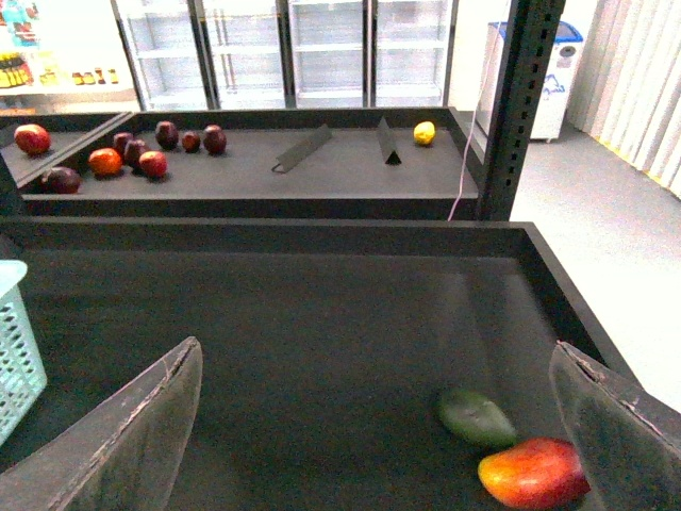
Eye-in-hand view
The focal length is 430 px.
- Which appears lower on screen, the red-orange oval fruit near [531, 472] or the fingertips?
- The red-orange oval fruit near [531, 472].
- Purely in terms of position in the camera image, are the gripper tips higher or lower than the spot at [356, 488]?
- Higher.
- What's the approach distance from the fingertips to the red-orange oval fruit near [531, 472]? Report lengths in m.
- Approx. 0.189m.
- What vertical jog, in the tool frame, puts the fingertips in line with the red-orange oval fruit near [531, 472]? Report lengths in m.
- Down 0.333m.
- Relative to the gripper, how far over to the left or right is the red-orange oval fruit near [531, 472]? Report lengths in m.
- Right 0.187m.
